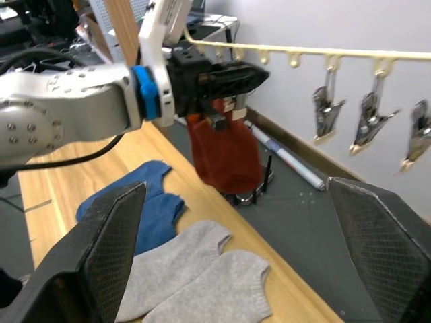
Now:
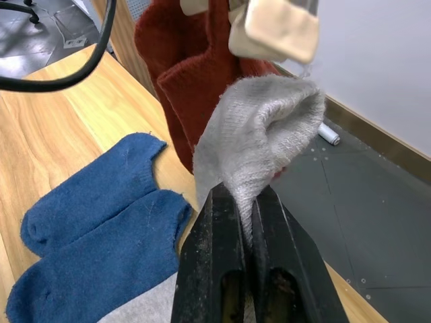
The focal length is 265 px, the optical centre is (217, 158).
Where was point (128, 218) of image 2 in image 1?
[145, 208]
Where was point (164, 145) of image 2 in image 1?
[170, 168]
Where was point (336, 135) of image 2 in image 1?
[321, 182]
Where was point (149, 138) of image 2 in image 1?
[161, 164]
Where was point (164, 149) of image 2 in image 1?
[170, 170]
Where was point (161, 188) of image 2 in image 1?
[166, 192]
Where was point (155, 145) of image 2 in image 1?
[165, 168]
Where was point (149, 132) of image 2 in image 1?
[161, 160]
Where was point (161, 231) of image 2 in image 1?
[165, 216]
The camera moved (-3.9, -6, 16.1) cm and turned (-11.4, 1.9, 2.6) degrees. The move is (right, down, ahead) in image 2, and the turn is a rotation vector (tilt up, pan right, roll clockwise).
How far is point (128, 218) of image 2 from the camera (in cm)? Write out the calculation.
Match in image 1: (145, 208)
Lens distortion: small
Without the rotation = (145, 208) rotated by (11.4, -1.9, -2.6) degrees = (138, 158)
Disparity in y = 158 − 218 = -60 px
Pixels from centre = 158 − 158 = 0 px
Depth = (focal length × move down − pixels from centre × move ahead) ÷ disparity = (265 × (-6) − 0 × 16.1) ÷ (-60) = (-1590 − 0) ÷ (-60) = -1590 ÷ (-60) = 26.5 cm
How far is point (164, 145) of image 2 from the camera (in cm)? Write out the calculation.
Match in image 1: (170, 168)
Lens distortion: small
Without the rotation = (170, 168) rotated by (11.4, -1.9, -2.6) degrees = (160, 117)
Disparity in y = 117 − 145 = -28 px
Pixels from centre = 117 − 158 = -41 px
Depth = (focal length × move down − pixels from centre × move ahead) ÷ disparity = (265 × (-6) − (-41) × 16.1) ÷ (-28) = (-1590 − (-660.1)) ÷ (-28) = -929.9 ÷ (-28) = 33.2 cm
